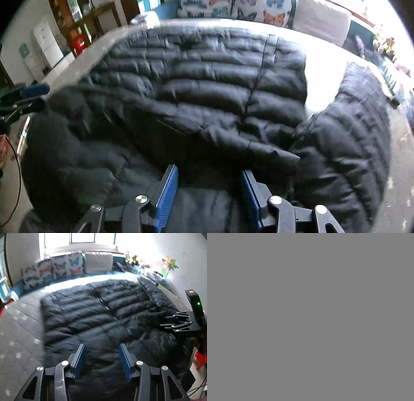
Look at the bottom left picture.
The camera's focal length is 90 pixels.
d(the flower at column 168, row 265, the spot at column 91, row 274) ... 137.1 centimeters.
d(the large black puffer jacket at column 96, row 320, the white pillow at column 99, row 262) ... 172.3 centimeters.
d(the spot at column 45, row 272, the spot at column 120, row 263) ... 164.2 centimeters.
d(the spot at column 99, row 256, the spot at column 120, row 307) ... 168.5 centimeters.
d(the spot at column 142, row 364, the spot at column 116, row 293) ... 30.2 centimeters.
